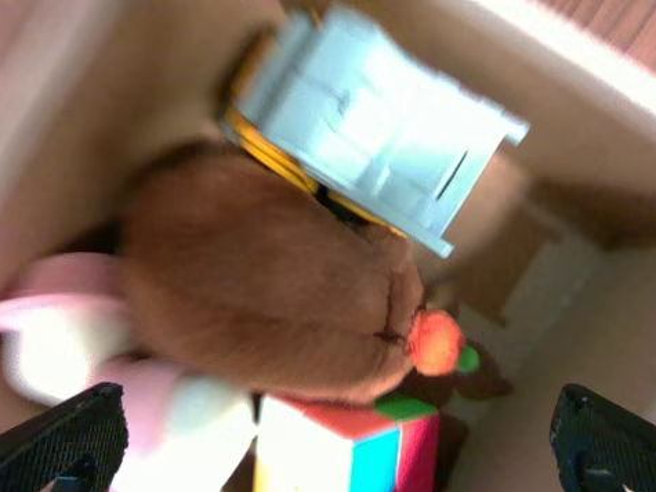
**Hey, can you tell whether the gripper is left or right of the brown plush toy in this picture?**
Right.

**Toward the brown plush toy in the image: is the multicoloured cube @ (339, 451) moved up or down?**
Up.

